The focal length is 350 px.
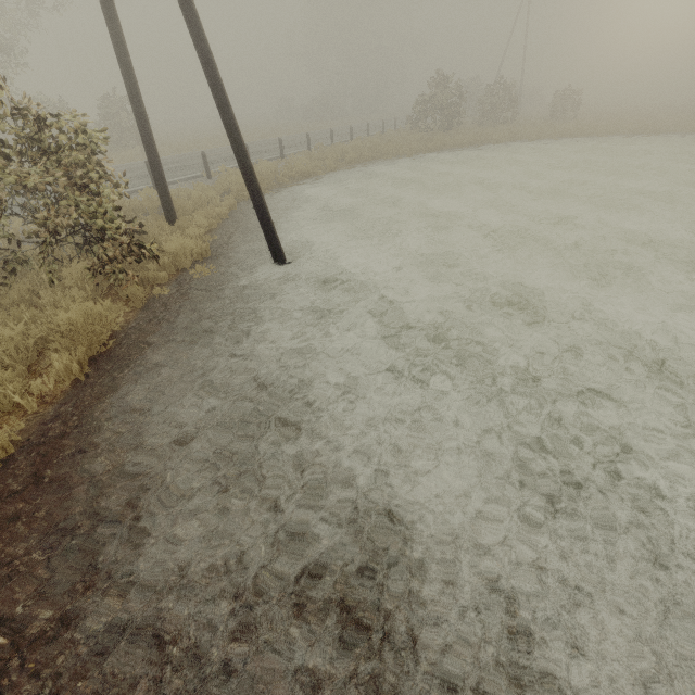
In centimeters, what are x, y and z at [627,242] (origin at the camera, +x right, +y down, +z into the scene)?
(664, -249, 826)

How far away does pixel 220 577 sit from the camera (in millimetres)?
2660

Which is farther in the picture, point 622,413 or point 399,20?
point 399,20

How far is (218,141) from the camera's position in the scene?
26672 millimetres

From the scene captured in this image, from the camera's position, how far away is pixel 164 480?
3346 millimetres

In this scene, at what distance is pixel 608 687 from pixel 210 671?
248 centimetres

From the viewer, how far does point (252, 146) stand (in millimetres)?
22500

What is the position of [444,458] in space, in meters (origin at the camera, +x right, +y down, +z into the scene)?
(0.98, 1.12, 3.50)

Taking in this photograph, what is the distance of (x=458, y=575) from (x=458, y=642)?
0.42 meters

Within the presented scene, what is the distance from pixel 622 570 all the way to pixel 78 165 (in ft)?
30.1

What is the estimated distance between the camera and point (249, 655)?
2285 millimetres

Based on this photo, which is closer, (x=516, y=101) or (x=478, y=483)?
(x=478, y=483)

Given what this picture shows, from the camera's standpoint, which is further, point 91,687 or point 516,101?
point 516,101

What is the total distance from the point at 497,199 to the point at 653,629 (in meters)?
12.1

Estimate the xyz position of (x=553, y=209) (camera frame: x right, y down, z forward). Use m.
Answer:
(6.33, -4.26, 10.69)

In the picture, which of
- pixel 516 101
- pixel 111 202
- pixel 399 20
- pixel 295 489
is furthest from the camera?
pixel 399 20

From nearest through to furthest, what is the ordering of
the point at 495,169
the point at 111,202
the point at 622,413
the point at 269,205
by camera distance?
1. the point at 622,413
2. the point at 111,202
3. the point at 269,205
4. the point at 495,169

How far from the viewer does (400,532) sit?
292 centimetres

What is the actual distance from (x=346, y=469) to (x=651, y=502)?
2739 mm

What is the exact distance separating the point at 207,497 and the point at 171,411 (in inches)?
53.4

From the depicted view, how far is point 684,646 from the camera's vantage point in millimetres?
2289
